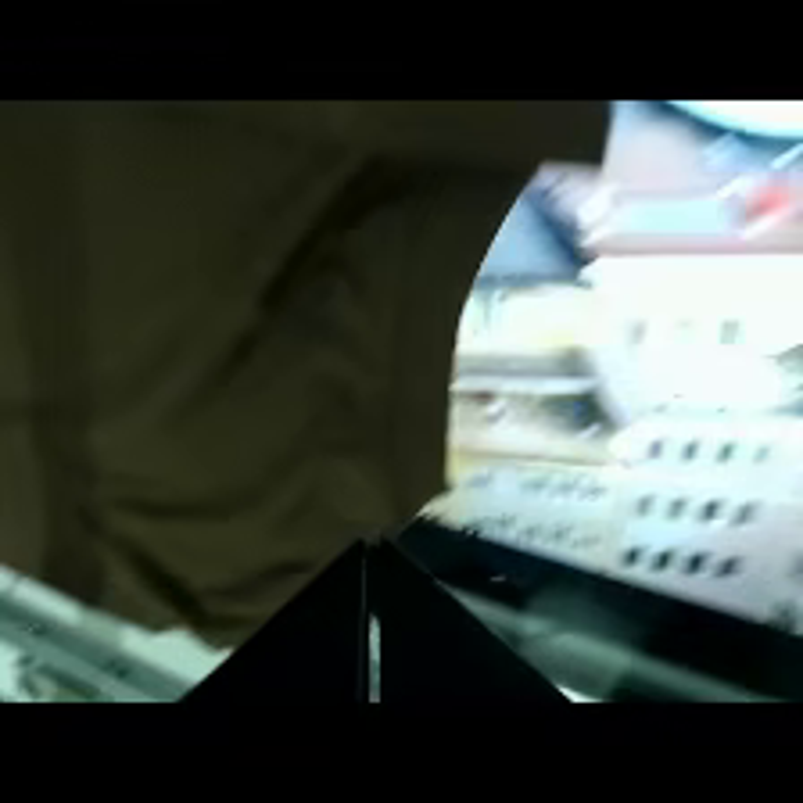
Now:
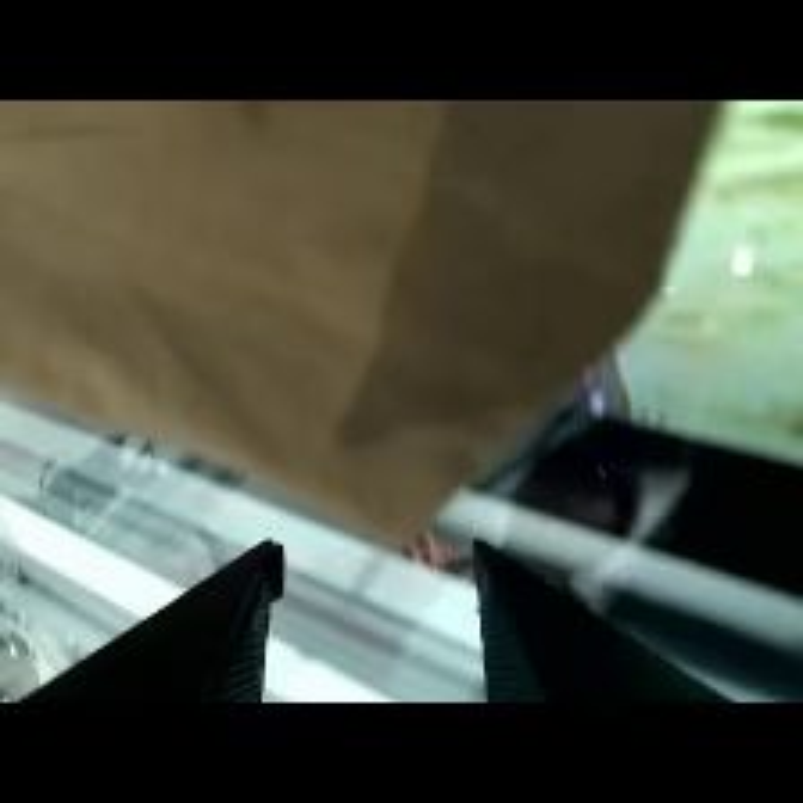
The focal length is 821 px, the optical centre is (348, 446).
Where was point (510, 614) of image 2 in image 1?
on the gripper
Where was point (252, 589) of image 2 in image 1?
on the gripper
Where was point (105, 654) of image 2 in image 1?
on the gripper
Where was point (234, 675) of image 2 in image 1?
on the gripper
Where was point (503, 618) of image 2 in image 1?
on the gripper
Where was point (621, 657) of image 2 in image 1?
on the gripper
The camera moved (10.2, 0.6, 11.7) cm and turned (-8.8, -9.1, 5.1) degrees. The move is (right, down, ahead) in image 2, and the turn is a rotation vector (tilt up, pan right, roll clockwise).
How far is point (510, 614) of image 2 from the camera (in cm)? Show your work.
Match in image 1: it moves with the camera, so can't triangulate
Depth by eye ≈ 13.4 cm
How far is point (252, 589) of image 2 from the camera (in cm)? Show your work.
Match in image 1: it moves with the camera, so can't triangulate
Depth by eye ≈ 13.8 cm
